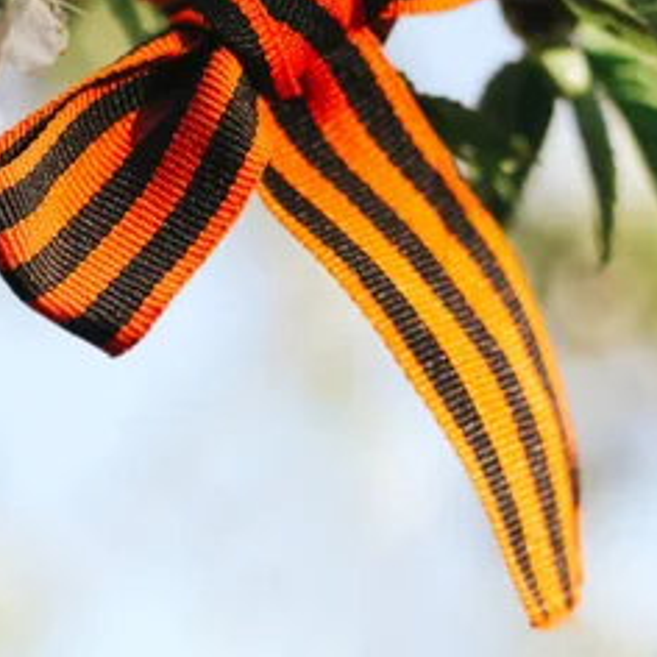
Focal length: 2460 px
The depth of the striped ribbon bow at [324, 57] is 12.0 in.
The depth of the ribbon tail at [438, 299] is 12.2 in.
